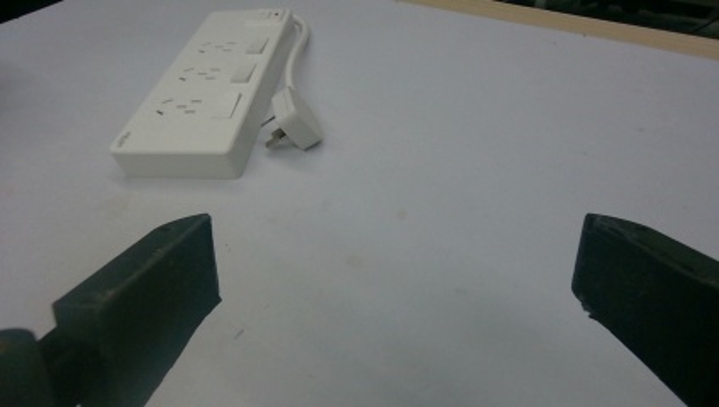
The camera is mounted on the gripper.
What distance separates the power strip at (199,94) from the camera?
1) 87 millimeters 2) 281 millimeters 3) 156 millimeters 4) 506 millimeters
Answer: 2
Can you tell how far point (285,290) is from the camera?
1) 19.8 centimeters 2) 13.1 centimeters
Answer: 1
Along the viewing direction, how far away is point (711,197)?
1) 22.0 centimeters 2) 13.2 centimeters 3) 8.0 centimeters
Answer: 1
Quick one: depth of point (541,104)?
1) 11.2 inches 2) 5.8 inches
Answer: 1
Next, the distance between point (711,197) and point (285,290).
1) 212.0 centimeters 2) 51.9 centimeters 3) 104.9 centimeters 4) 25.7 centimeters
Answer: 4
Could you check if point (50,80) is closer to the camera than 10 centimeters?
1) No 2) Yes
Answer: 1
